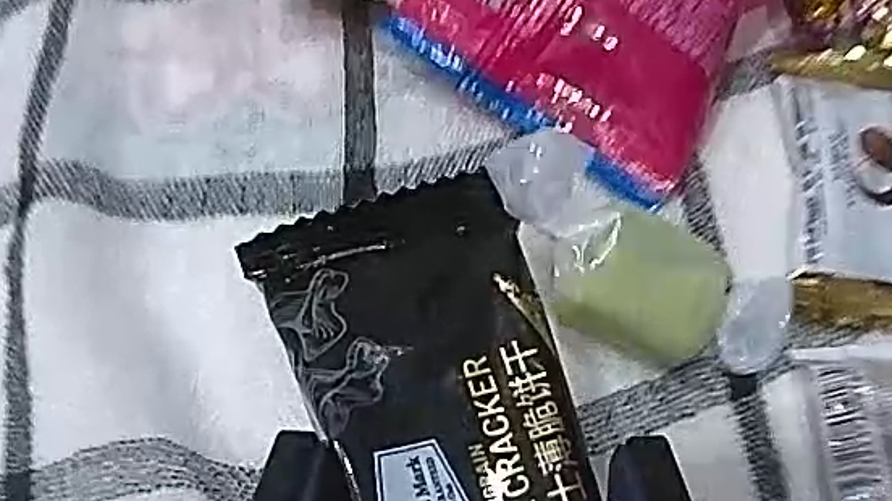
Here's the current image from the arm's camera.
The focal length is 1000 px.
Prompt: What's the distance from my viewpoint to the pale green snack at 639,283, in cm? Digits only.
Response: 14.6

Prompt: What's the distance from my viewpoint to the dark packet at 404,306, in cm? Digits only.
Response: 12.7

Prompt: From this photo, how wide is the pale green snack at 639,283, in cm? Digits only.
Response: 2.8

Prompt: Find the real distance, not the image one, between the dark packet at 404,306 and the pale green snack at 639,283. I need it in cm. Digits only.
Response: 3.8

